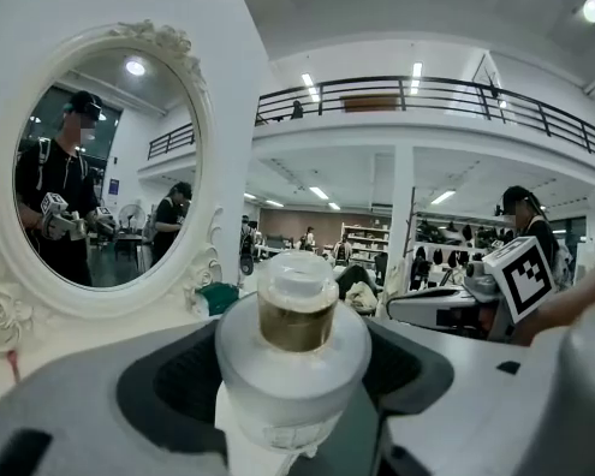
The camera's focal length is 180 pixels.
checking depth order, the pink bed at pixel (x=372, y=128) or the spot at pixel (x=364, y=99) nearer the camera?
not in the image
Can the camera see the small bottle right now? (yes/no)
yes
